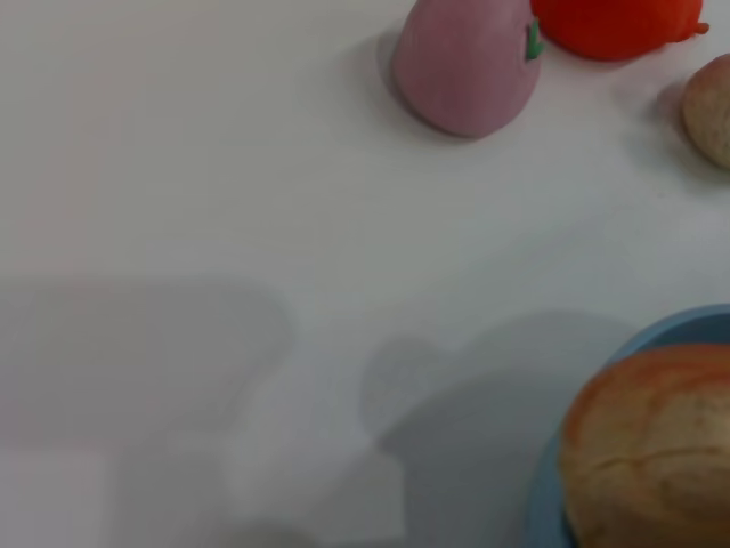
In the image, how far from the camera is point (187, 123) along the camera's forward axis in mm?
271

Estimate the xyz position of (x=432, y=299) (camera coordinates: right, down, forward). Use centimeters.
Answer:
(2.9, 0.9, 26.3)

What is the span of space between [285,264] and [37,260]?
82mm

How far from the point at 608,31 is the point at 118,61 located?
0.220 m

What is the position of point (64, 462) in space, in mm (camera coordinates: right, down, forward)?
(-86, 55, 206)

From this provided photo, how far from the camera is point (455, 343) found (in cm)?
25.7

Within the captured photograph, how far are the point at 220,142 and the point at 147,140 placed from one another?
1.06 inches

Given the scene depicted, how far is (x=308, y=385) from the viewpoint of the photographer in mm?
235

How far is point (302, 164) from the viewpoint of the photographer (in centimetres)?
27.6

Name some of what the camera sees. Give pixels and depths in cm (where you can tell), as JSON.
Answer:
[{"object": "pink fruit", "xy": [467, 63], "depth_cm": 27.4}, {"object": "red fruit", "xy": [616, 23], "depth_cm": 32.5}, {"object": "bread", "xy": [650, 446]}, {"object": "beige ball", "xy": [710, 109], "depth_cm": 32.3}]

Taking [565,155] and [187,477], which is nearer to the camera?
[187,477]

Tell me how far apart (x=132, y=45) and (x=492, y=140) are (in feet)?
0.509

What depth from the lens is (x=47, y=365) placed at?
8.54 inches

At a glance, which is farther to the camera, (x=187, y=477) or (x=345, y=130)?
(x=345, y=130)

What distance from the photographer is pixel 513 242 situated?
285mm

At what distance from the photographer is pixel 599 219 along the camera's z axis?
0.302 meters

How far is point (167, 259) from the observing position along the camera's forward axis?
24.3 centimetres
